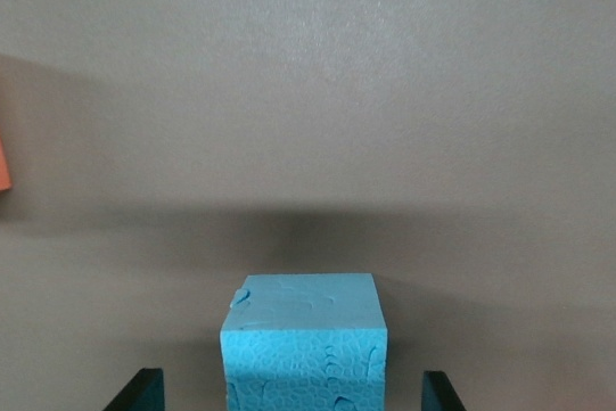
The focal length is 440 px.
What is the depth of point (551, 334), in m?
0.217
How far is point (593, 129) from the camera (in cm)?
19.8
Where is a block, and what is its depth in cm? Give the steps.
Location: (302, 335)
Opposite edges: (225, 377), (383, 373)
Apparent size = sqrt((383 - 225)**2 + (377 - 373)**2) = 158 px
Actual size ~ 5.5 cm
Depth = focal length * actual size / apparent size = 440 * 5.5 / 158 = 15.3 cm
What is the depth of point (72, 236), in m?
0.204
